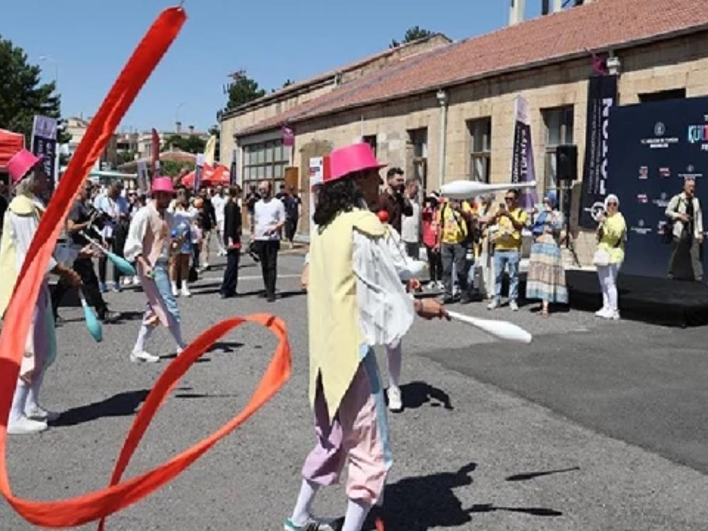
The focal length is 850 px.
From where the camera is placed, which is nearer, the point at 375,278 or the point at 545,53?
the point at 375,278

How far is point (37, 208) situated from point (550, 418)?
413 cm

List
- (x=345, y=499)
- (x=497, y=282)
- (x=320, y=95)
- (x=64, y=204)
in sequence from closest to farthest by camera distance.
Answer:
1. (x=64, y=204)
2. (x=345, y=499)
3. (x=497, y=282)
4. (x=320, y=95)

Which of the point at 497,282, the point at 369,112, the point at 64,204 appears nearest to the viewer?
the point at 64,204

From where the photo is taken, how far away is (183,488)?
4.79m

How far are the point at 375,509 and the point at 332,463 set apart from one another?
0.69 meters

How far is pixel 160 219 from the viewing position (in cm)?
834

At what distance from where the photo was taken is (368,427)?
3.78m

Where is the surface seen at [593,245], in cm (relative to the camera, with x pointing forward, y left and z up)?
(1856, -528, 44)

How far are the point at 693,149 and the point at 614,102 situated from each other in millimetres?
2821

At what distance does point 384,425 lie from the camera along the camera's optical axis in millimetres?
4045

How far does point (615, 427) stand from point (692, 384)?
190 cm

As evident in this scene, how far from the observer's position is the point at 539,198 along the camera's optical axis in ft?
65.5

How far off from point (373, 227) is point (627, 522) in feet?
6.64

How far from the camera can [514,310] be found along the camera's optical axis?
1248cm

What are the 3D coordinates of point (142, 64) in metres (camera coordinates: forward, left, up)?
(2.63, 0.66, 0.62)

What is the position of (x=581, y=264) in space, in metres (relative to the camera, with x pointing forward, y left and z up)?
(18.88, -5.10, 0.02)

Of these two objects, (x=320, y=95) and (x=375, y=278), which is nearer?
(x=375, y=278)

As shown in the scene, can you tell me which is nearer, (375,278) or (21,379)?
(375,278)

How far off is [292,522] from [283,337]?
3.44ft

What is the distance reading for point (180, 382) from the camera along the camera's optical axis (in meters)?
7.53

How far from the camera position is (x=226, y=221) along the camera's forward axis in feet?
48.6

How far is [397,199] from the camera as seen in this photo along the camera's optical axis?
10.3 metres
